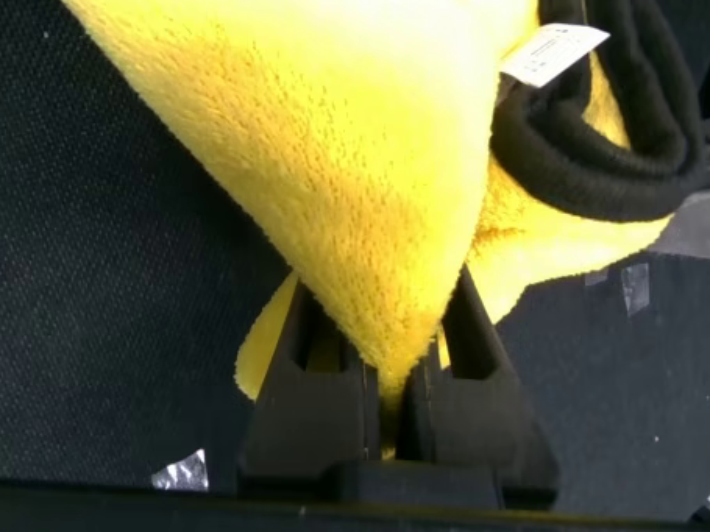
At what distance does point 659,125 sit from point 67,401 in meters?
0.17

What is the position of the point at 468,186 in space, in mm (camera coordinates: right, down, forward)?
(20, -14, 90)

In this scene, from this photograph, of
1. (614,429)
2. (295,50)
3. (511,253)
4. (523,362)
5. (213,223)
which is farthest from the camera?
(614,429)

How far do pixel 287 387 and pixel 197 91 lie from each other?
5.2 centimetres

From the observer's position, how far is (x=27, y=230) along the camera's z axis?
0.12 meters

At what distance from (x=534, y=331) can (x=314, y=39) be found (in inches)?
7.30

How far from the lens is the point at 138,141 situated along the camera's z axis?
0.14 metres

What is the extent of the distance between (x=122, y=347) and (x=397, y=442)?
0.09 m

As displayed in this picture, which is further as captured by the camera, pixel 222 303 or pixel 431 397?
pixel 222 303

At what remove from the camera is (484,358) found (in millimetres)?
94

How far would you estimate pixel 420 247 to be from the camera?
88 mm

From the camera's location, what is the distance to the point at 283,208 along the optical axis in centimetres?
8.7

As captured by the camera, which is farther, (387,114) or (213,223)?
(213,223)

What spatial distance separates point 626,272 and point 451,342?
198 mm

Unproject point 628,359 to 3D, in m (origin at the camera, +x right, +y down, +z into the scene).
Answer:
(0.144, 0.050, 0.276)

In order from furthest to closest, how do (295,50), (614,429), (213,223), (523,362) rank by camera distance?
(614,429)
(523,362)
(213,223)
(295,50)

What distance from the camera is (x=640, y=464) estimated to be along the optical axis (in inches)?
11.81

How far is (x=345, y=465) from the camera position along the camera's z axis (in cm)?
7.0

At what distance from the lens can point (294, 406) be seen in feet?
0.26

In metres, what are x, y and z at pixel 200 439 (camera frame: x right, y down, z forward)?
(-0.048, 0.053, 0.153)

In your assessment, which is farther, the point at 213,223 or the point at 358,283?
the point at 213,223

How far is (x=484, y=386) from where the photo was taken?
3.45 inches

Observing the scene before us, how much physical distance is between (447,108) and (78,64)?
100mm
